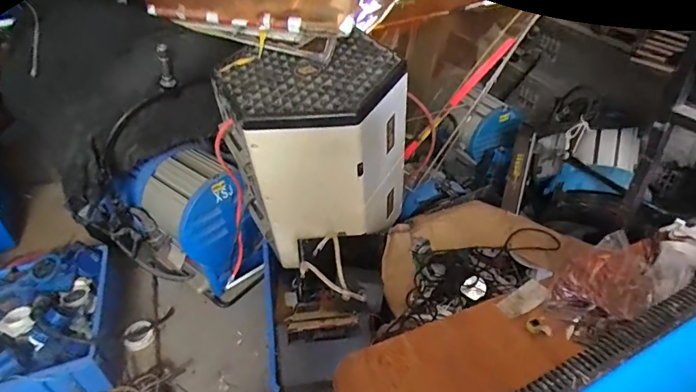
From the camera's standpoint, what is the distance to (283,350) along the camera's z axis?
42.87 inches

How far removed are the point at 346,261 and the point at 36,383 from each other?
3.241 feet

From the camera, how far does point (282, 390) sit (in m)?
1.019

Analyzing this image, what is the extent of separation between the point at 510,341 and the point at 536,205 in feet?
3.343

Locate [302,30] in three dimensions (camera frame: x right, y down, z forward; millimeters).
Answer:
(-117, -428, 1105)

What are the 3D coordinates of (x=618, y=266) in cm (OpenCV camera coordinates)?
(44.3, 11.6, 70.0)

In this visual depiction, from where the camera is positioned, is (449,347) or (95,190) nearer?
(449,347)

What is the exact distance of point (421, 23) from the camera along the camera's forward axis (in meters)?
1.560

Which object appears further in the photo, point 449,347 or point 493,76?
point 493,76

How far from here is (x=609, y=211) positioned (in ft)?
4.268

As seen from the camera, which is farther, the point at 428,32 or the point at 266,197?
the point at 428,32

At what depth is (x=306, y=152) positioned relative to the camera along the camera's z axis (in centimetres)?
108.3

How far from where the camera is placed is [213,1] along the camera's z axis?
1.134 metres

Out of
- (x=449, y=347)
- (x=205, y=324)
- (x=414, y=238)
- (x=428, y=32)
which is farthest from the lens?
(x=205, y=324)

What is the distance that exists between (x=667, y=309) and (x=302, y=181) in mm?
863

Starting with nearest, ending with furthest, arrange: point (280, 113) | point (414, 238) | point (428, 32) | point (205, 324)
point (280, 113) → point (414, 238) → point (428, 32) → point (205, 324)

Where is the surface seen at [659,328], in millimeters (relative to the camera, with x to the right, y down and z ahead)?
(280, 119, 384)

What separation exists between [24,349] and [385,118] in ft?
4.107

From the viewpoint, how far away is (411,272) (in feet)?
4.039

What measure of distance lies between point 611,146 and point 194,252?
1.465m

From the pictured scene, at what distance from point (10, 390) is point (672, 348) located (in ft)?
5.206

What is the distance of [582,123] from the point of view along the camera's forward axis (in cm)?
141.5

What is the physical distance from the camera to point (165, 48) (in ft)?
3.995
